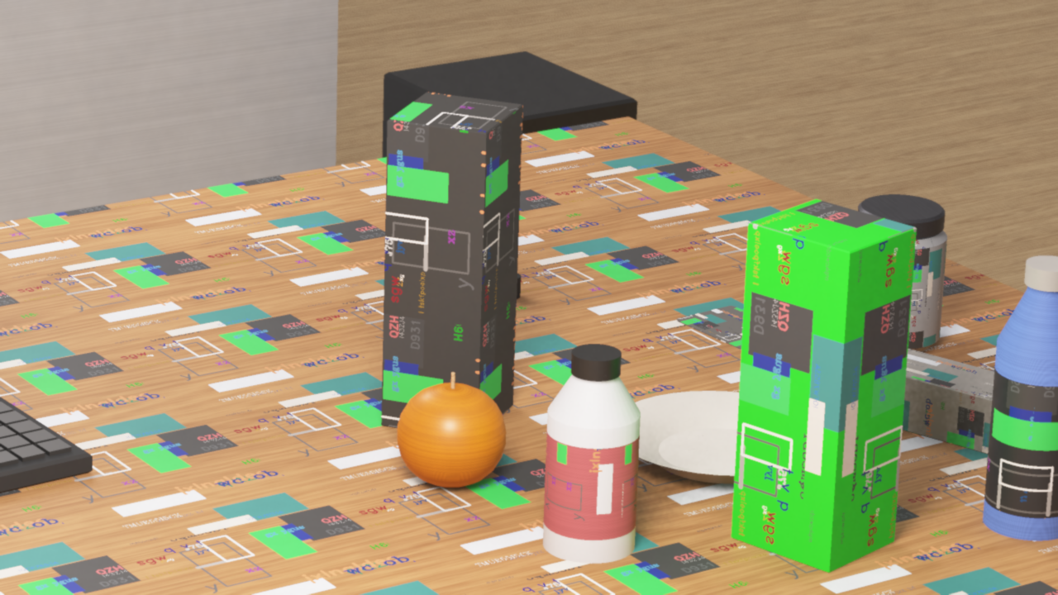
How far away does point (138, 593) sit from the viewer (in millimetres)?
2185

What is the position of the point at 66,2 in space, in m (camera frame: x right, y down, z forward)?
(-0.552, -0.353, 4.445)

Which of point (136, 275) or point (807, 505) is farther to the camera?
point (136, 275)

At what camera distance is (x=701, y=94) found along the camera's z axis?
5460mm

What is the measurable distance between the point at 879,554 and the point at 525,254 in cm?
58.5

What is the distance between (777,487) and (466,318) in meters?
0.261

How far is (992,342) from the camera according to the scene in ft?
8.646

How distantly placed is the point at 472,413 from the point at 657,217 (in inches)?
22.98

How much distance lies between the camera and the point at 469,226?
2.380m

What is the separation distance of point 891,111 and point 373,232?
8.779 feet

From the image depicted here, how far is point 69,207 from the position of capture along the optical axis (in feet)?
14.874

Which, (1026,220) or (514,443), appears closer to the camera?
(514,443)

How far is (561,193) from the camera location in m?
2.924

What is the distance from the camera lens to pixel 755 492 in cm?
226.8

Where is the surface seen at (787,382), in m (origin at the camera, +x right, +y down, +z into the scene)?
(0.155, 0.051, 2.230)

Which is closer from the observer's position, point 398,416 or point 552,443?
point 552,443

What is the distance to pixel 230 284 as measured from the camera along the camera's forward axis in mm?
2698
